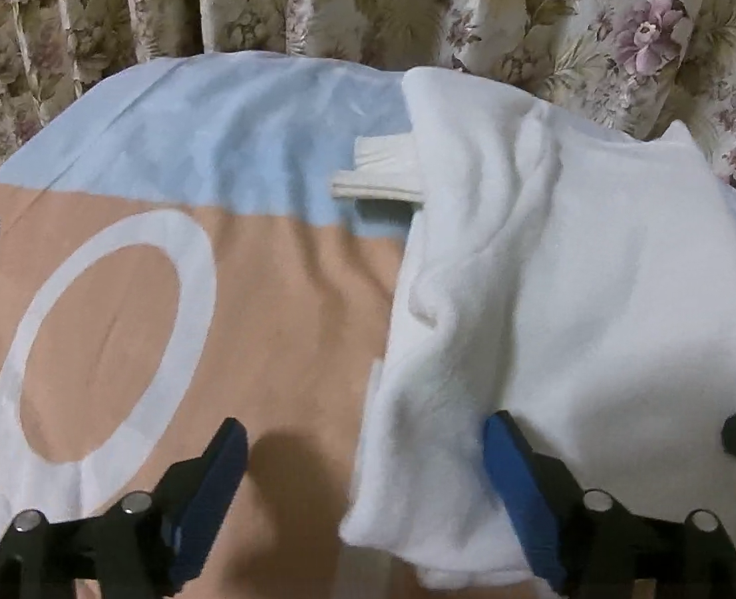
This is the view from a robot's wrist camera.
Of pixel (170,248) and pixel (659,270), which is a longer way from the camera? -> pixel (170,248)
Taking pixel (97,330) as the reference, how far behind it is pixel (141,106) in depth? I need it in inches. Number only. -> 4.6
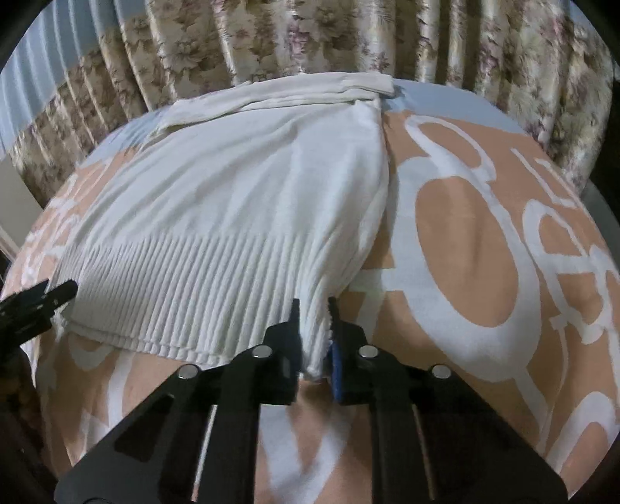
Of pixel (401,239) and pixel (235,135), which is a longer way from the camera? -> pixel (235,135)
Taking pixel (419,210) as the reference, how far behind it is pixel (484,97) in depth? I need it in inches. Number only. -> 11.1
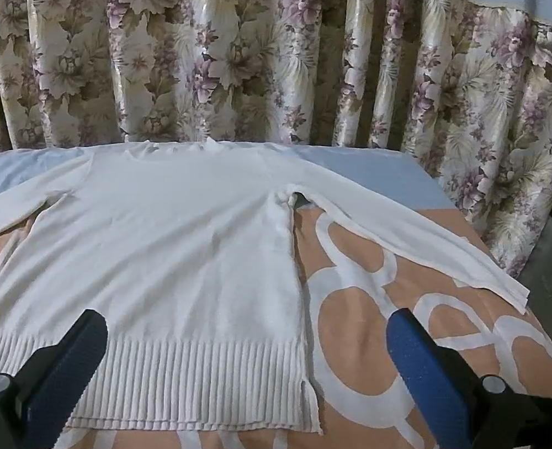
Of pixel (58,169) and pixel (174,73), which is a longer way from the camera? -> pixel (174,73)
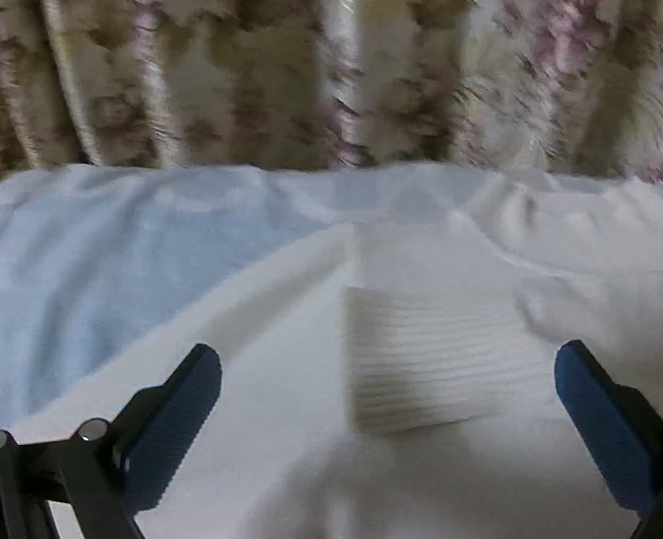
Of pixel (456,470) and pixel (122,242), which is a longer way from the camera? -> pixel (122,242)
